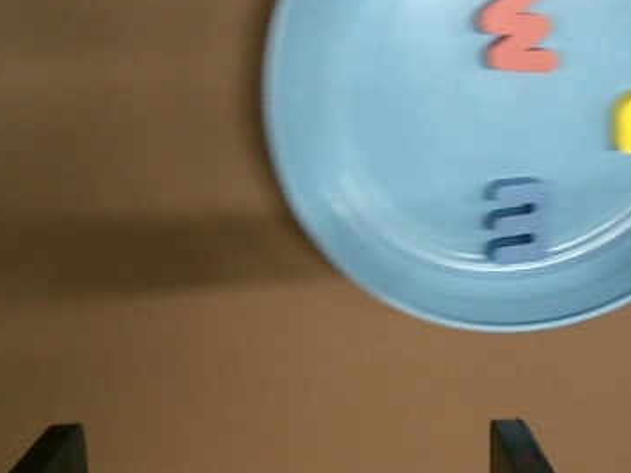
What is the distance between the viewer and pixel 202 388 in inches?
12.35

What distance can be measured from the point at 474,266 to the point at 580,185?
0.180 ft

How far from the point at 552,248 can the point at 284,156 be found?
0.123 metres

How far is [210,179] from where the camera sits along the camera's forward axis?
271 mm

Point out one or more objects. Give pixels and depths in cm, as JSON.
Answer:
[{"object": "blue letter", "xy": [516, 218], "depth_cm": 27.8}, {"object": "blue plate", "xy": [385, 108], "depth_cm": 25.9}]

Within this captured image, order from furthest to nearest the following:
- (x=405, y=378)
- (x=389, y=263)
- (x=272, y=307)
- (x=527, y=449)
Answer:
(x=405, y=378) → (x=272, y=307) → (x=389, y=263) → (x=527, y=449)

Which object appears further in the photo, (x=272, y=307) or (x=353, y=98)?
(x=272, y=307)

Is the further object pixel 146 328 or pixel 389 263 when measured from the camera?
pixel 146 328

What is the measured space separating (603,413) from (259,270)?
18.4cm

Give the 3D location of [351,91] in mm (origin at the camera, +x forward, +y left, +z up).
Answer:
(254, -14, 55)

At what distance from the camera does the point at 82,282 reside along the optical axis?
0.288 meters

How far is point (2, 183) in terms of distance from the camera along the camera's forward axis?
26.7cm

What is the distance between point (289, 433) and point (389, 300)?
96 mm

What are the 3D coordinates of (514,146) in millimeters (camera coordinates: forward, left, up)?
(270, -80, 36)

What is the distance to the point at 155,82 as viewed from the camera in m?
0.254

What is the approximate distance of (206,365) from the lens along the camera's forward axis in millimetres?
309

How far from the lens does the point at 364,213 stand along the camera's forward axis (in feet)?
0.891

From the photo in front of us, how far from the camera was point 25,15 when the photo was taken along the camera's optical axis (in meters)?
0.241
